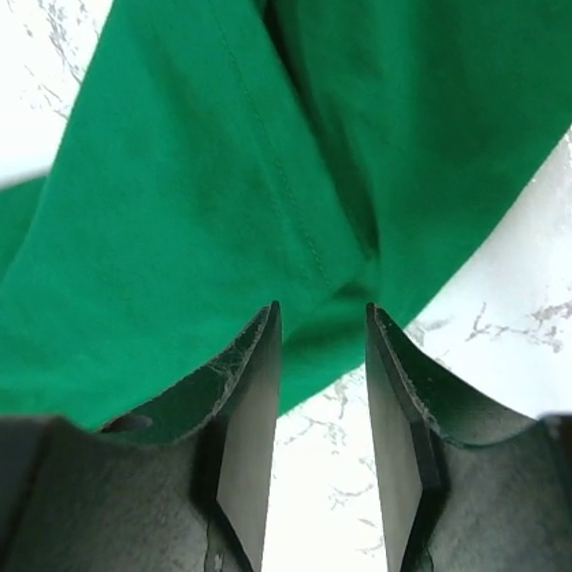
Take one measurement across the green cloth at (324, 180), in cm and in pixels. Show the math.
True span ~ 14.7 cm
Endpoints: (111, 9), (446, 278)
Apparent span = sqrt((446 - 111)**2 + (278 - 9)**2) = 430 px
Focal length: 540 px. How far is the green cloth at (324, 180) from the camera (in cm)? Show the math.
Distance from the camera = focal length * true span / apparent span = 540 * 14.7 / 430 = 18.5 cm
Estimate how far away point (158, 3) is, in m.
0.176
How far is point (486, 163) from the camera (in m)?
0.170
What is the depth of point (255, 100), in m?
0.181
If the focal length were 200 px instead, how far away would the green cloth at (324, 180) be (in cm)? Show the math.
Distance from the camera = focal length * true span / apparent span = 200 * 14.7 / 430 = 6.8 cm
